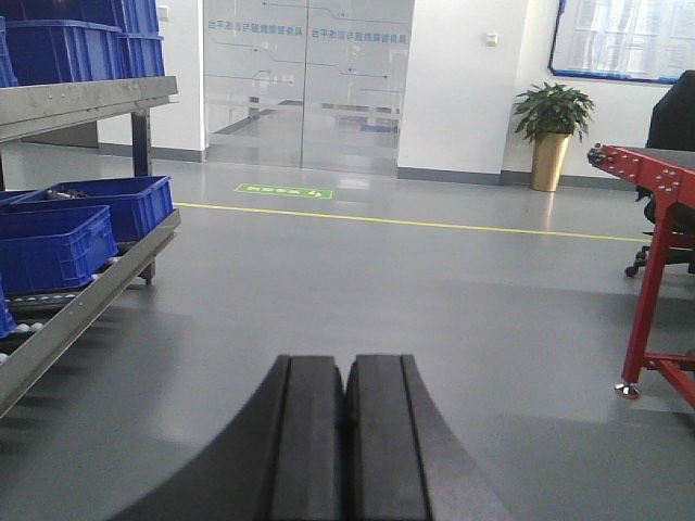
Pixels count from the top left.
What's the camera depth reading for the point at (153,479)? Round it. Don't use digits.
One hundred twenty-nine centimetres
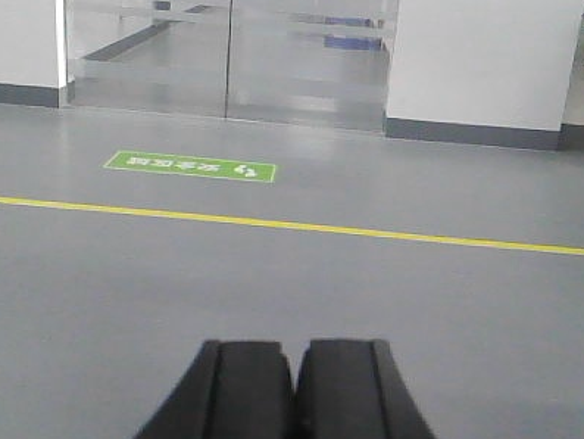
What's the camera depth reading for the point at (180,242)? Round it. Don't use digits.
Two hundred forty centimetres
